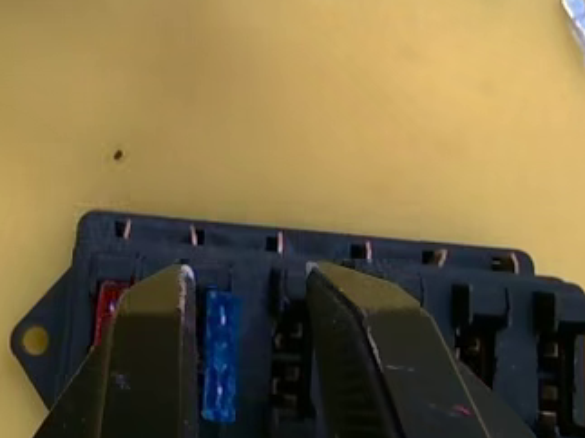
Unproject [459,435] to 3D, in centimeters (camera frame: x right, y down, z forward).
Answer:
(1.4, 1.9, 6.5)

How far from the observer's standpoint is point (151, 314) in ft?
0.25

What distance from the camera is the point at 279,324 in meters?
0.12

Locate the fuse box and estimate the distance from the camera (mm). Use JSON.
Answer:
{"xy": [290, 361], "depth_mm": 117}

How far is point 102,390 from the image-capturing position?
0.07 metres

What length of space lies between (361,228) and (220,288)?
0.144ft

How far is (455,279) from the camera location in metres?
0.13

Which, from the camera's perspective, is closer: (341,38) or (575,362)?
(575,362)

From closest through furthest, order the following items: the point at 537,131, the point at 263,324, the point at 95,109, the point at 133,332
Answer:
the point at 133,332 < the point at 263,324 < the point at 95,109 < the point at 537,131

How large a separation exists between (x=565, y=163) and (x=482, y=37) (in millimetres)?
33

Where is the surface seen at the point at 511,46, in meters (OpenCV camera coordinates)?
(0.048, -0.038, 0.167)

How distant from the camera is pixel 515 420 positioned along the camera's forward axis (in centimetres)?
6.8

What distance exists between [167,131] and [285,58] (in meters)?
0.03

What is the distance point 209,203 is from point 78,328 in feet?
0.13

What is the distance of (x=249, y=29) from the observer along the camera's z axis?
15.3 cm

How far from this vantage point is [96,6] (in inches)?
5.70

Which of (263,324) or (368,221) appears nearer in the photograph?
(263,324)

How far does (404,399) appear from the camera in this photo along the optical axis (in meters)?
0.07
